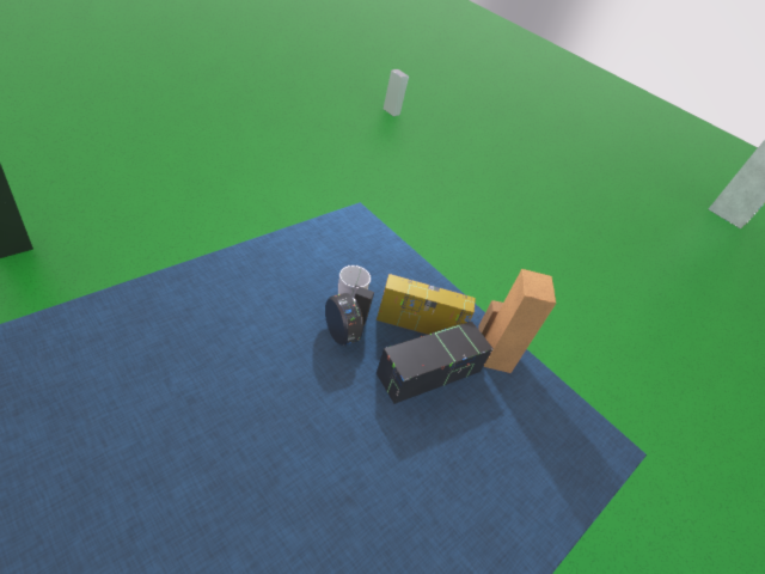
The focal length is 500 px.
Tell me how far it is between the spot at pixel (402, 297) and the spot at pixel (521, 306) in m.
0.20

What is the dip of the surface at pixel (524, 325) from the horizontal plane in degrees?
90

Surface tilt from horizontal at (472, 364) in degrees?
90

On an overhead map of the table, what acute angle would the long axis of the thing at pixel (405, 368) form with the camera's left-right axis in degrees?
28

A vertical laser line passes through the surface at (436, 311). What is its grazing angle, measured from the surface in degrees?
0

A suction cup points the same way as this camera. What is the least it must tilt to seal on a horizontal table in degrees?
46

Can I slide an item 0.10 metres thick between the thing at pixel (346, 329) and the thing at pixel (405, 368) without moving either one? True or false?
False.

